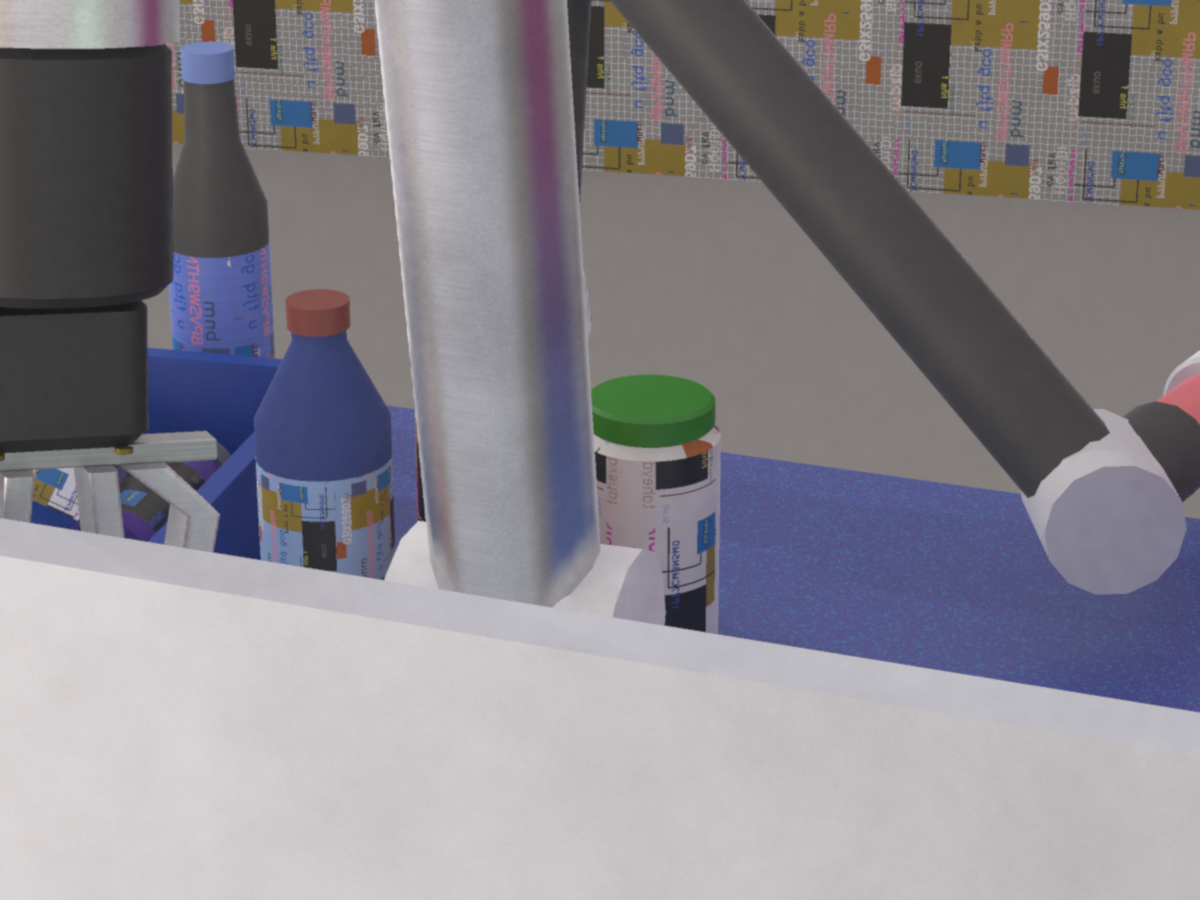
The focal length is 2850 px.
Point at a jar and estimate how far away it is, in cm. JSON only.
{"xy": [663, 485], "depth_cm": 137.0}
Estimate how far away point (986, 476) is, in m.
3.661
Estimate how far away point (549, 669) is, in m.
0.658
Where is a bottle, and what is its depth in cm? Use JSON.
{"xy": [218, 220], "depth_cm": 163.6}
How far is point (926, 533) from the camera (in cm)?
156.3
